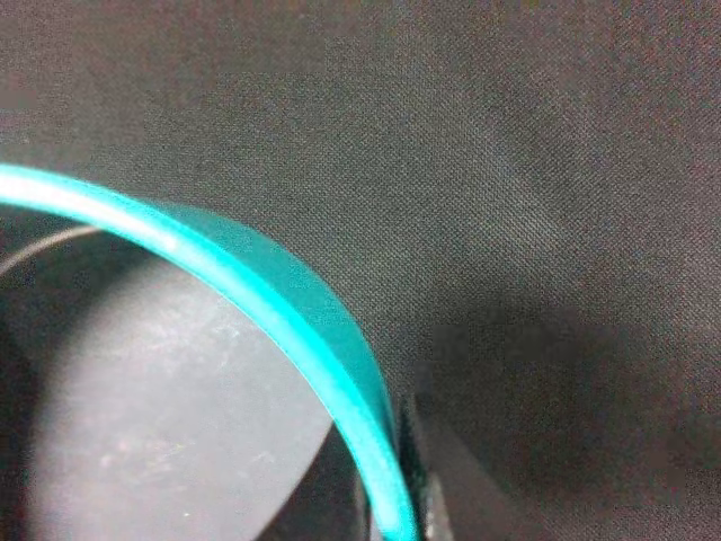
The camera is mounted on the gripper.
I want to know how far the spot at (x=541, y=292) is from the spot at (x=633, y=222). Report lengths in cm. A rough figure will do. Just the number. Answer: 6
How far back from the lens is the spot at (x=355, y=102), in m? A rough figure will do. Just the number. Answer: 0.33
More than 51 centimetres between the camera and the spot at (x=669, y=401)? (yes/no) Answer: No
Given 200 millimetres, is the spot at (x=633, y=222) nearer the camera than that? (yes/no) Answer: No
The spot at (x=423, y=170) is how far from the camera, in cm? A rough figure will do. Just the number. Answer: 33
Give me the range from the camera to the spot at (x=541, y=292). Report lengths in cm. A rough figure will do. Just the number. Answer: 33
